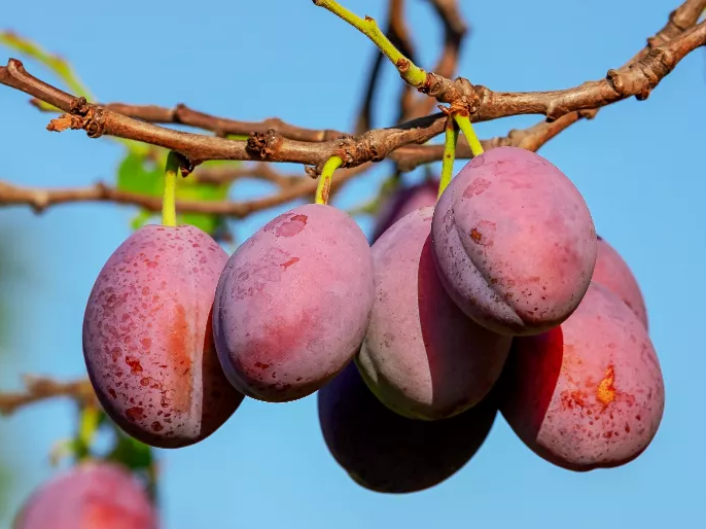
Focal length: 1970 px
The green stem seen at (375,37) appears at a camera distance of 39.5 cm.
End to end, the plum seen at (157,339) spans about 4.7 cm.
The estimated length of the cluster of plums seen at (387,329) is 11.5 cm.
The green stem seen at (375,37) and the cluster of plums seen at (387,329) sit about 5.9 cm from each other.
